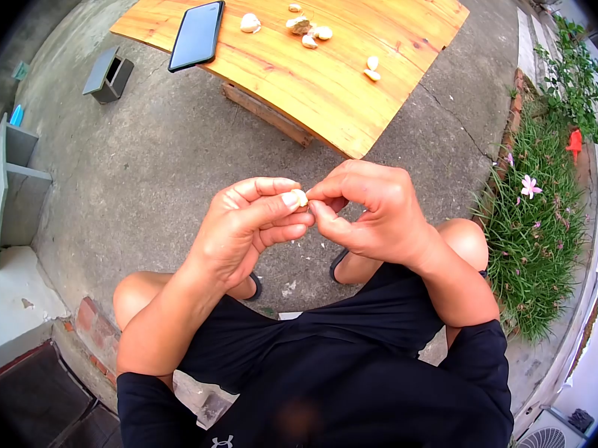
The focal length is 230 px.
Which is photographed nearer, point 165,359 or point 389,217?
point 389,217

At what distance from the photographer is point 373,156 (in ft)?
2.618

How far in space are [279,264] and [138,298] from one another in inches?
20.94

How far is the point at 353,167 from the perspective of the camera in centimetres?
20.9

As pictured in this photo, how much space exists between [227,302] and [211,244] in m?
0.268

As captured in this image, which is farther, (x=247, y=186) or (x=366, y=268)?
(x=366, y=268)

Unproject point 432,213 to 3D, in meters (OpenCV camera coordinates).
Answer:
(0.524, -0.043, 0.798)

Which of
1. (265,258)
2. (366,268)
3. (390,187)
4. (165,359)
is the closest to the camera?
(390,187)

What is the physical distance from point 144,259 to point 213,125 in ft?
1.897

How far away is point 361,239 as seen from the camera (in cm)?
21.1

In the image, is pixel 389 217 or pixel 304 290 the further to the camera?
pixel 304 290

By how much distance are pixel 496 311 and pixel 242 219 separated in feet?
1.275

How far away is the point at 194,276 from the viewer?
20.8 centimetres

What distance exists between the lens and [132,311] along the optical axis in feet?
0.879

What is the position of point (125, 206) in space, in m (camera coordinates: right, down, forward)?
(-0.706, -0.075, 0.739)

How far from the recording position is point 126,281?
0.293 metres

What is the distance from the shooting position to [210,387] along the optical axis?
0.755 metres

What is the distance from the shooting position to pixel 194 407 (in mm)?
734

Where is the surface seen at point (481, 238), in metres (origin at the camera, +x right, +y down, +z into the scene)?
(0.324, 0.024, 0.314)

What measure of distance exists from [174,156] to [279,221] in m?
0.714

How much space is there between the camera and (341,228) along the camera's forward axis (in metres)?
0.215

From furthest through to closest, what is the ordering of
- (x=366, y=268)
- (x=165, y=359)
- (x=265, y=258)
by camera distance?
1. (x=265, y=258)
2. (x=366, y=268)
3. (x=165, y=359)

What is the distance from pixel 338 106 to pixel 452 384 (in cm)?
37.2
